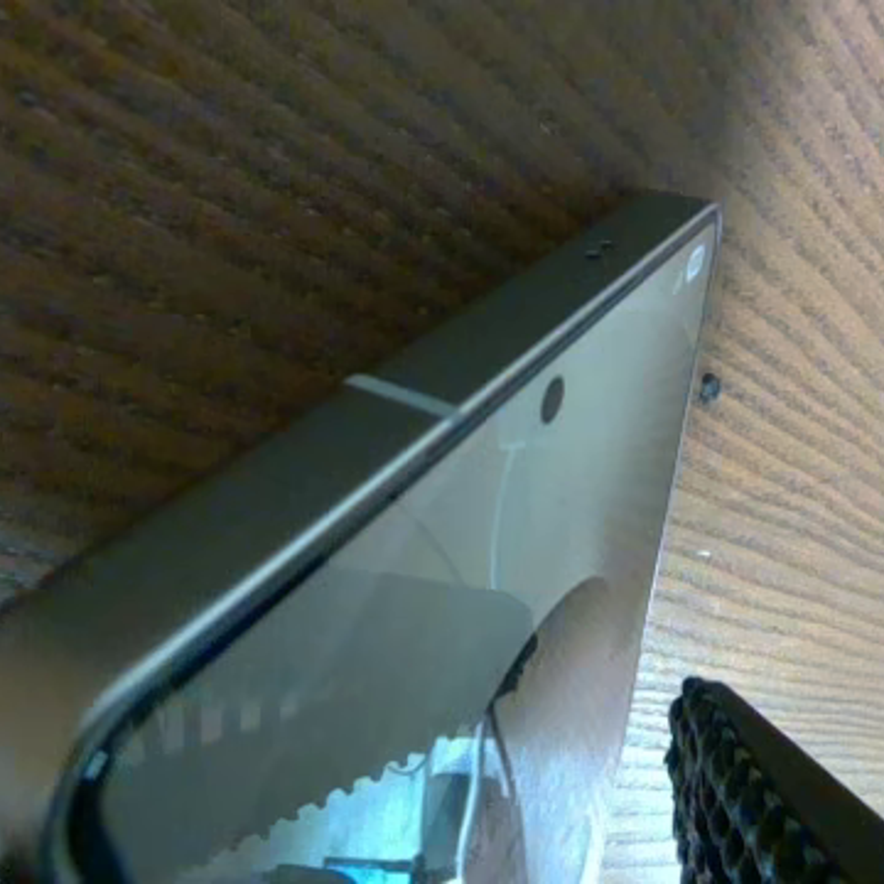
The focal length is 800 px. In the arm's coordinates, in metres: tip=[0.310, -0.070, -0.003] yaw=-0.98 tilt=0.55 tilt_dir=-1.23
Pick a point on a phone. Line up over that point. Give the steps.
Phone: at (303, 691)
Spot straight below the gripper: (484, 725)
Error right in the picture ≈ -0.021 m
Error up in the picture ≈ 0.024 m
Picture right, in the arm's axes = (cos(yaw), sin(yaw)) = (cos(-0.98), sin(-0.98)) = (0.557, -0.830)
Picture up, in the arm's axes = (-sin(yaw), cos(yaw)) = (0.830, 0.557)
Move = error right · picture right + error up · picture up = -0.021 · (0.557, -0.830) + 0.024 · (0.830, 0.557) = (0.008, 0.031) m
Goal = tip + move = (0.310, -0.070) + (0.008, 0.031) = (0.318, -0.039) m
Length of the move = √(0.008² + 0.031²) = 0.032 m
Lined up to begin with (within 0.02 m)? 0.032 ≥ 0.02, so no
